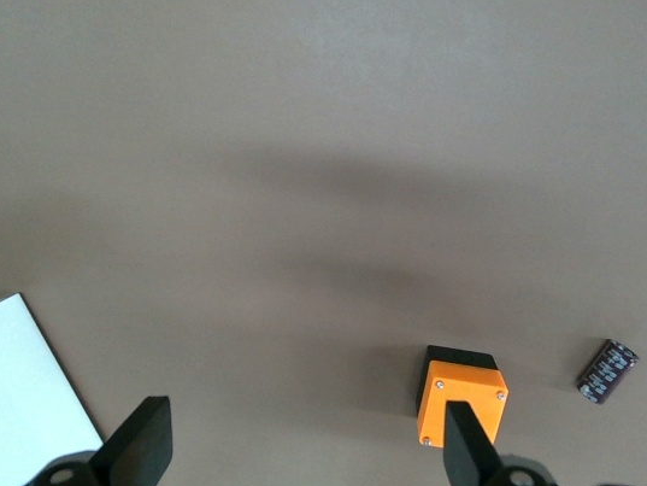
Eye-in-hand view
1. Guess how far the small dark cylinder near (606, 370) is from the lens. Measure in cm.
approximately 46 centimetres
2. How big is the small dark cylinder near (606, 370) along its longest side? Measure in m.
approximately 0.06 metres
